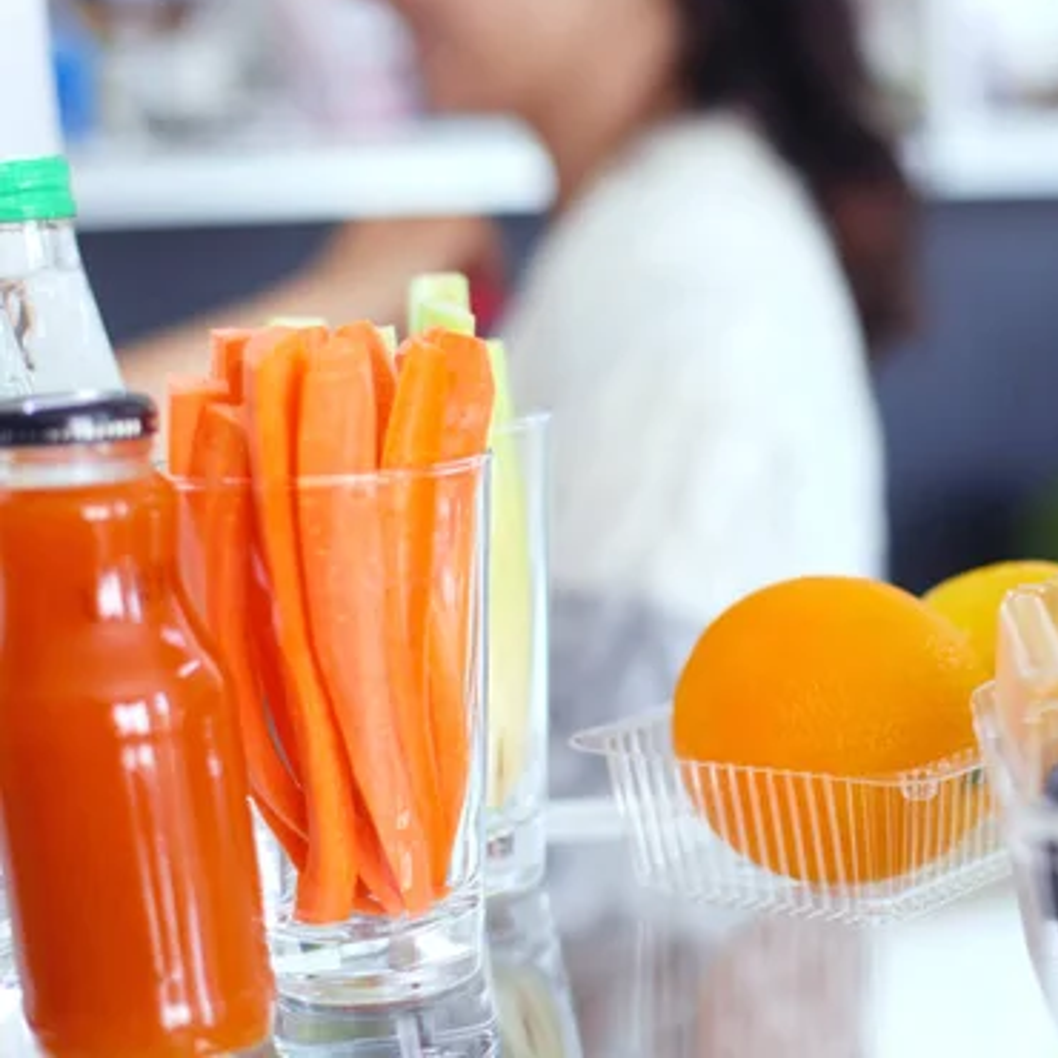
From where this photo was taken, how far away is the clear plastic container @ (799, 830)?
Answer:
89.4 centimetres
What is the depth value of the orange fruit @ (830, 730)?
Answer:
88.4 centimetres
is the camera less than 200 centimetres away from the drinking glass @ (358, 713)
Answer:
yes
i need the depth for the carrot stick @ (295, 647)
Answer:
81.1 centimetres
